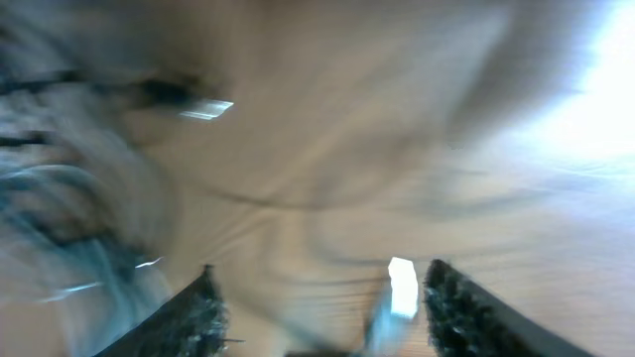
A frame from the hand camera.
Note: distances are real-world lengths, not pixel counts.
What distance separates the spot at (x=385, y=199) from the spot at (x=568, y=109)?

approximately 7.5 centimetres

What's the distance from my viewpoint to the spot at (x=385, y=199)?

approximately 14.4 centimetres

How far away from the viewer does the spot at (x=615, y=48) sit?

approximately 7.2 centimetres

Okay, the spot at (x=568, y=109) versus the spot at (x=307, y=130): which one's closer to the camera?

the spot at (x=568, y=109)

